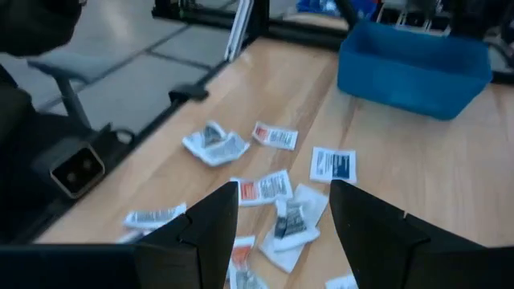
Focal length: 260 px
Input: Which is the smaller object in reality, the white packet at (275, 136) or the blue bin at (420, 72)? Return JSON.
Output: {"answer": "white packet"}
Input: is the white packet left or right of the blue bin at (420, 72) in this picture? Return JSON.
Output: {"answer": "left"}
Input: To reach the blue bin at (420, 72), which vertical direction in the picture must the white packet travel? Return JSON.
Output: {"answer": "up"}
